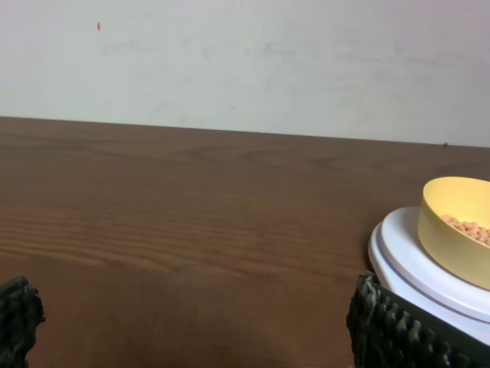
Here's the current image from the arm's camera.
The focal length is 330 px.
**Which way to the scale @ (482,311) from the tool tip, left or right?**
I'm going with right.

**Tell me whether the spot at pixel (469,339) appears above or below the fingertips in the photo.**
The spot at pixel (469,339) appears below the fingertips in the photo.

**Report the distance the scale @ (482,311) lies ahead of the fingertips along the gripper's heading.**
Roughly 113 mm ahead of the tips.

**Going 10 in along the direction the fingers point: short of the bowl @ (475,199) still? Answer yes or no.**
No.

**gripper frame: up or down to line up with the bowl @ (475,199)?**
For pointing at the bowl @ (475,199), the required vertical shift in the gripper's own frame is down.

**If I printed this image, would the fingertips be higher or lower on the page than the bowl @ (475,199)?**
The fingertips are lower in the image.

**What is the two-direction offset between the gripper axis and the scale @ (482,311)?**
The gripper should go 219 mm right and 126 mm down.

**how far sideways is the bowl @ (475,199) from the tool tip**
274 mm right.

